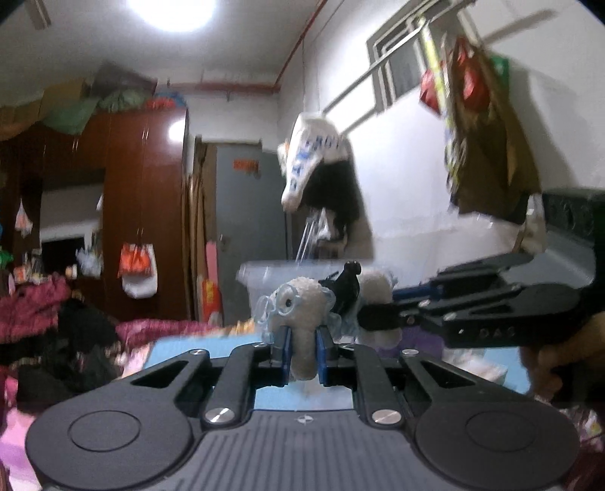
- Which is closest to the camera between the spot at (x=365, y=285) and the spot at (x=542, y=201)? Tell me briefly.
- The nearer one is the spot at (x=365, y=285).
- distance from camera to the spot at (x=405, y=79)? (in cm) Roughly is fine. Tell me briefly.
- About 116 cm from the camera.
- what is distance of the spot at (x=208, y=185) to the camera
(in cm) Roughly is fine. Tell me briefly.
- 269 cm or so.
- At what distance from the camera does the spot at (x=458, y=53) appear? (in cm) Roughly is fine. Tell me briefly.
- I'd say 65 cm.
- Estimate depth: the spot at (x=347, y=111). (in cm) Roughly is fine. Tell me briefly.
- 160 cm from the camera.
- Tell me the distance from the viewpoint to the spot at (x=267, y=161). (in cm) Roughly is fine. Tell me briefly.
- Roughly 279 cm from the viewpoint.
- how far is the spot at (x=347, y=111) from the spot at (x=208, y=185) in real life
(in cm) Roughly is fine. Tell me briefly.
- Looks like 166 cm.
